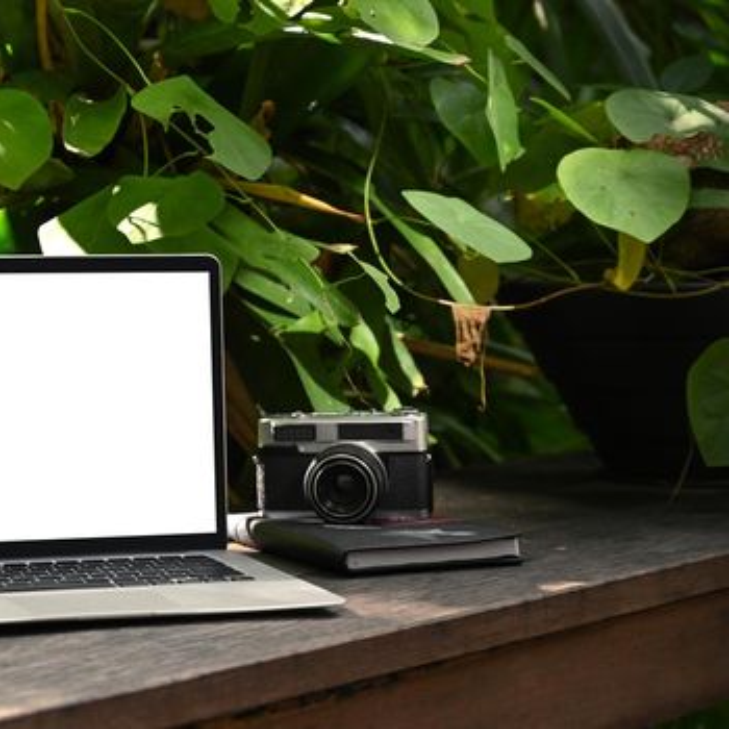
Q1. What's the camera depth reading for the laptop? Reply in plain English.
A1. The distance from the camera to the laptop is 2.08 meters.

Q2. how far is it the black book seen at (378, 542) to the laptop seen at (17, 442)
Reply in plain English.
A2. The black book seen at (378, 542) and the laptop seen at (17, 442) sit about 0.26 meters from each other.

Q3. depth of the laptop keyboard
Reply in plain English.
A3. The laptop keyboard appears at a camera distance of 2.02 meters.

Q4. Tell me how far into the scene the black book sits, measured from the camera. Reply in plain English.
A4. The range from the camera to the black book is 2.10 meters.

